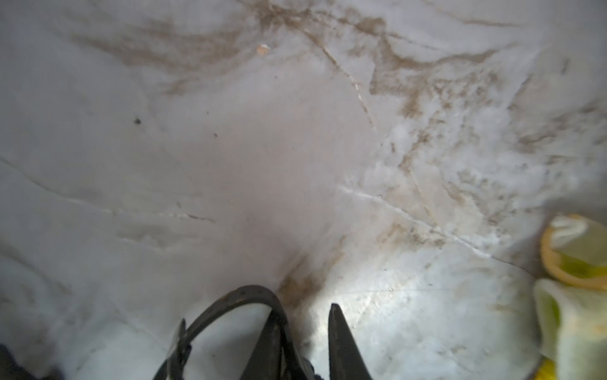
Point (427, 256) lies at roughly 108 millimeters from the camera.
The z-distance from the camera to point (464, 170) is 104 millimeters.
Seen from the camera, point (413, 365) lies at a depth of 114 millimeters.
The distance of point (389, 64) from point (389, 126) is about 26 millimeters.
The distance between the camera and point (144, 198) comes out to 100 millimeters.
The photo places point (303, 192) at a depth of 102 millimeters.
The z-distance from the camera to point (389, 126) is 101 millimeters.
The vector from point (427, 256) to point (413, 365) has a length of 57 millimeters.
